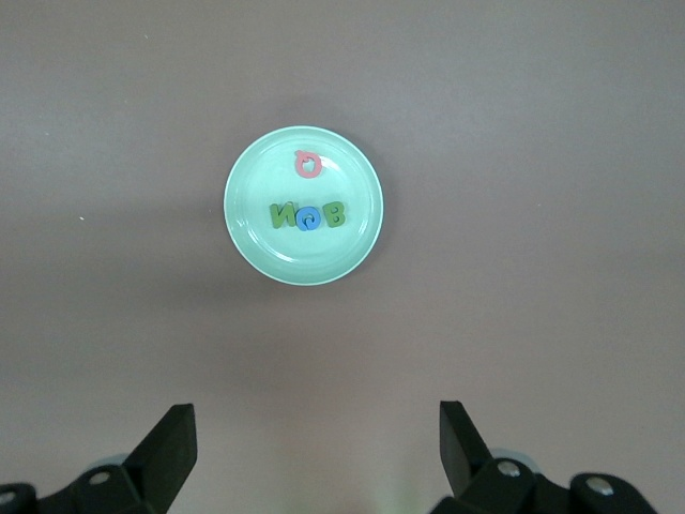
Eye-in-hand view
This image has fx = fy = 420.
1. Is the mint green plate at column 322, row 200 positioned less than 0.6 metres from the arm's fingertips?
Yes
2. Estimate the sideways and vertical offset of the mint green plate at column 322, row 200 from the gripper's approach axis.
Left: 0.014 metres / up: 0.090 metres
